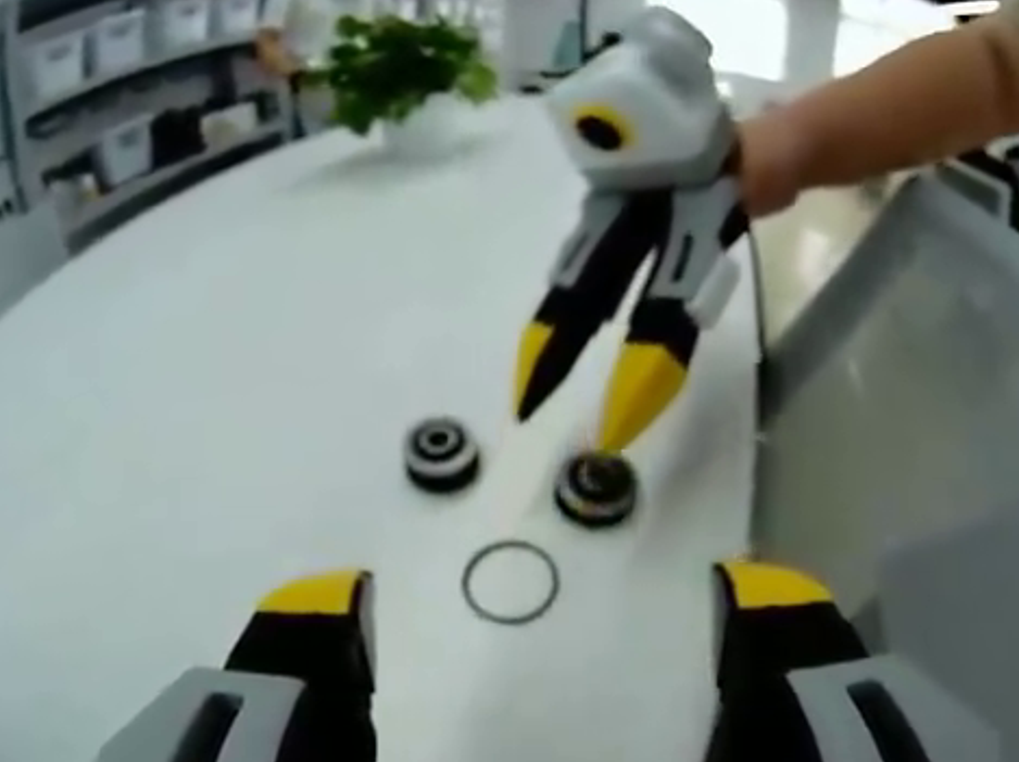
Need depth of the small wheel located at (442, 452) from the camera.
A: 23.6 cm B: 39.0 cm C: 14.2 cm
A
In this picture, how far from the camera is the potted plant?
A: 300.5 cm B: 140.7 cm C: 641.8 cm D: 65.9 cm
D
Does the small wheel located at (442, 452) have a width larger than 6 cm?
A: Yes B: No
B
